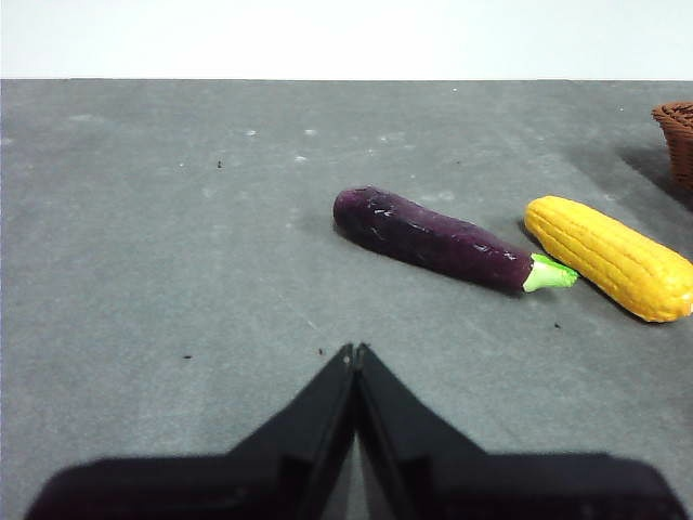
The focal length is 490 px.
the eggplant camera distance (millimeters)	328
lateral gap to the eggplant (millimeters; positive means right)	53
